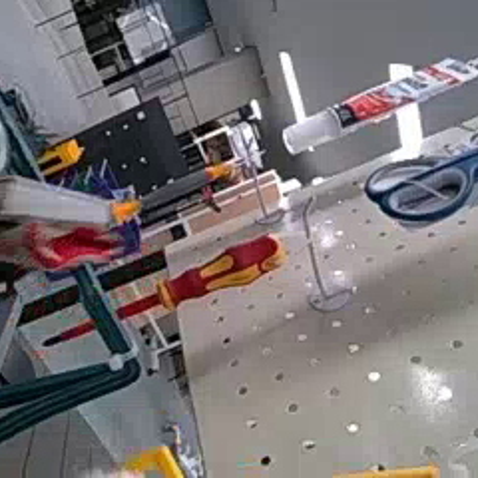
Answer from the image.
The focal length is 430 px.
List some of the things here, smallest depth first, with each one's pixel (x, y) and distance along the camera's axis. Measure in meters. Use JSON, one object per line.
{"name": "red yellow screwdriver", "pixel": [241, 263], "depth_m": 0.319}
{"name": "metal pegboard hook", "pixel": [325, 301], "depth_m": 0.361}
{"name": "metal pegboard hook", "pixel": [269, 218], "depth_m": 0.515}
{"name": "yellow plastic part", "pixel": [66, 154], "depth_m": 2.722}

